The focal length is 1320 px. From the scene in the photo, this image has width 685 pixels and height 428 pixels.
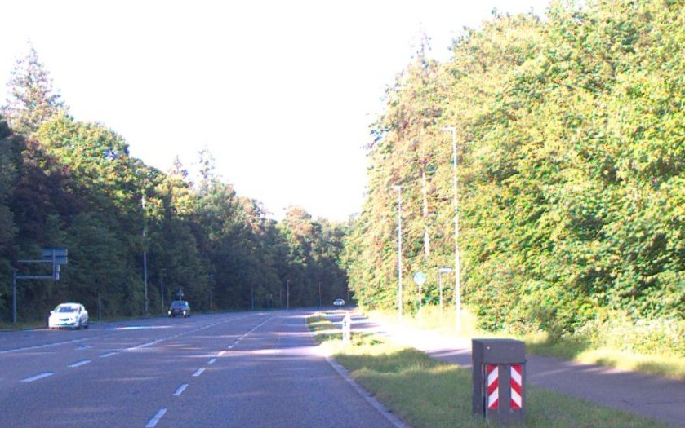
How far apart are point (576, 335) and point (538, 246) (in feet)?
21.0

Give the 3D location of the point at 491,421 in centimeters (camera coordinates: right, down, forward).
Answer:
(179, 236, 1576)

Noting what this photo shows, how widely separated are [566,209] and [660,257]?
348 cm

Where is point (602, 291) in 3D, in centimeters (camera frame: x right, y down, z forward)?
(723, 207, 3717)

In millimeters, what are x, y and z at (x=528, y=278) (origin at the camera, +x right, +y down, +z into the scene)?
(6147, 2070, 44141)

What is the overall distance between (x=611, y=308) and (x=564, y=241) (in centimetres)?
304

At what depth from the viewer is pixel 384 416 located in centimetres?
1872

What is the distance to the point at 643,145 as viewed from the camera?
23639mm

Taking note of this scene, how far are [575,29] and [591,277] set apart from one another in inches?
661

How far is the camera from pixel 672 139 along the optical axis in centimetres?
2340

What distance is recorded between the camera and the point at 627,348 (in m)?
31.3

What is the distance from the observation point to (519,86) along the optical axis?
53.7m

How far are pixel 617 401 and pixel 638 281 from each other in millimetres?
15513

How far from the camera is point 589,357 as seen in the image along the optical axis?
31.8 meters

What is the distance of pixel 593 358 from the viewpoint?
31.3m

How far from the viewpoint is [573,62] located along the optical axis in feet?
166

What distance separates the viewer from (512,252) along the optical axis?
1782 inches
